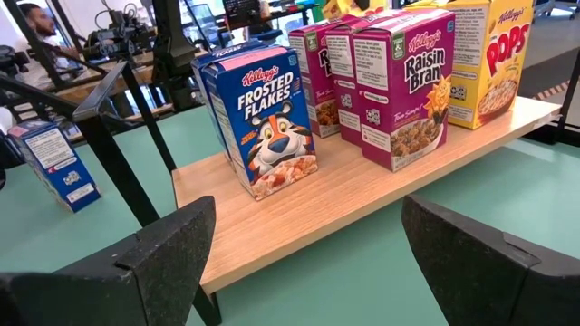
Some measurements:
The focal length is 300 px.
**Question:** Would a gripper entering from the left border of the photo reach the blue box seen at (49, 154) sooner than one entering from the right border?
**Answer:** yes

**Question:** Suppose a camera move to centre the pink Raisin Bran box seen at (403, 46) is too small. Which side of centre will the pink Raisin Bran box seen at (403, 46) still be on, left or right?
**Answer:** right

